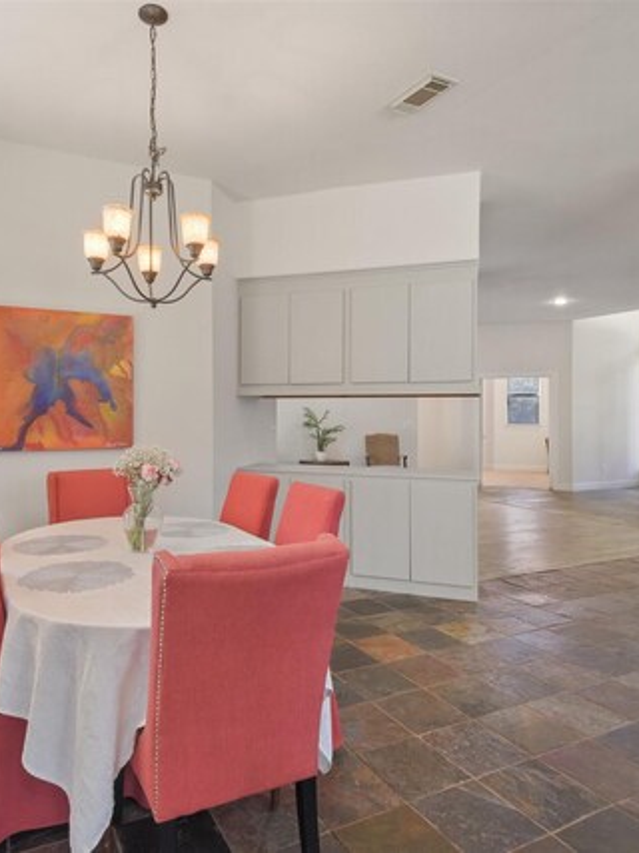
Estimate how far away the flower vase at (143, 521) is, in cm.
222.9
